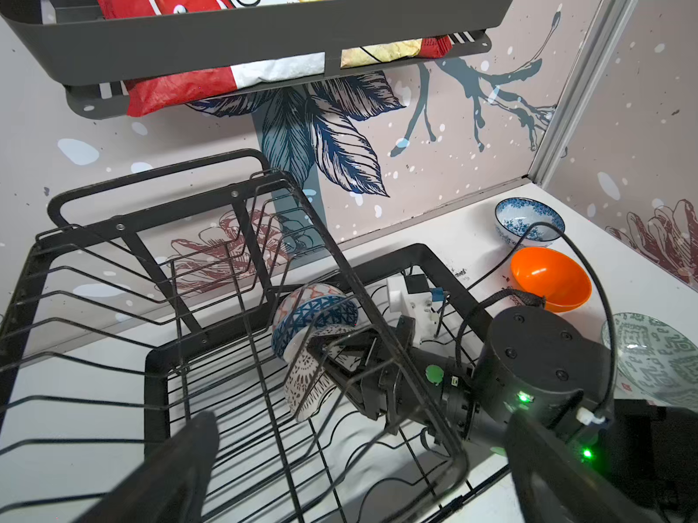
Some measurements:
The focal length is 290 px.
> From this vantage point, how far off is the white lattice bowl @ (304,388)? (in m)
0.302
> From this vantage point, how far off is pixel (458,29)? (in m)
0.277
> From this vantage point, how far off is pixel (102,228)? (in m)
0.251
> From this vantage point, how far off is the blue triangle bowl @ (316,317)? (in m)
0.341
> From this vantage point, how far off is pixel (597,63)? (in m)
0.556
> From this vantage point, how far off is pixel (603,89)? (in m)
0.567
